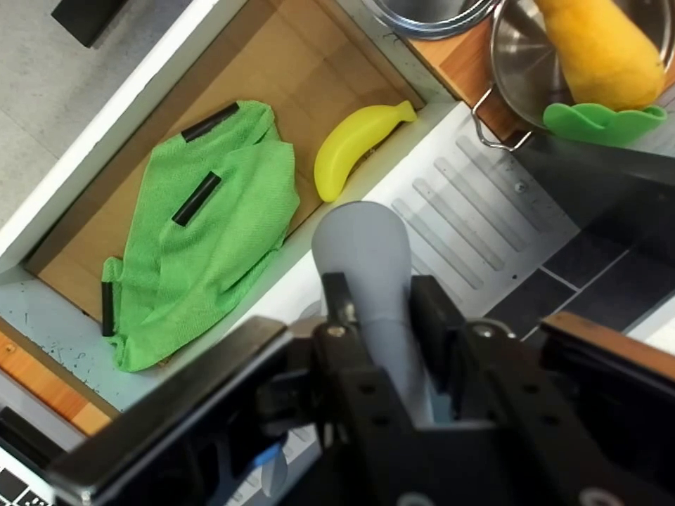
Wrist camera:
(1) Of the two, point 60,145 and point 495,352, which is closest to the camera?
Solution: Closer: point 495,352
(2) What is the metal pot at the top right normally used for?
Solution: It is normally used for cooking food.
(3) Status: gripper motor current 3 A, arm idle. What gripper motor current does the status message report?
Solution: 3 A
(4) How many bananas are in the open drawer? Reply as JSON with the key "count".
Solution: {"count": 1}
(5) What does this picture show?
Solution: A robot gripper holds a grey object beside an open drawer containing a green cloth and a yellow banana, with a metal pot nearby.
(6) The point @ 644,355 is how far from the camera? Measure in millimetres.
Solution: The camera is 121 millimeters from the point @ 644,355.
